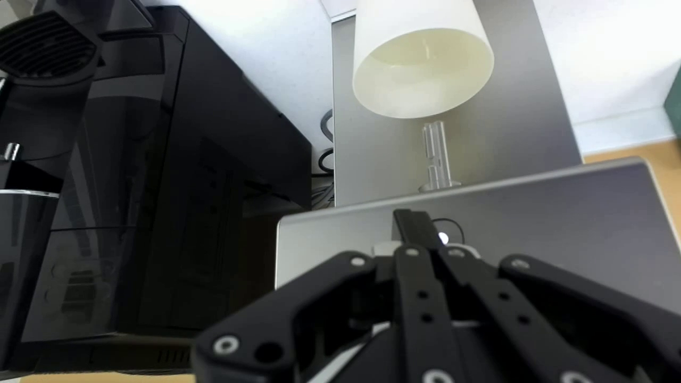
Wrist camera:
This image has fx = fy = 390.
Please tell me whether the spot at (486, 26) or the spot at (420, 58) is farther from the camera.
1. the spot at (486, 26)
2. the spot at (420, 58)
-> 1.
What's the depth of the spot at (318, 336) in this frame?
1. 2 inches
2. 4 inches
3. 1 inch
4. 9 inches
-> 2.
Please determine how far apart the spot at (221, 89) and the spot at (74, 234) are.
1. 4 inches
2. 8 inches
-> 2.
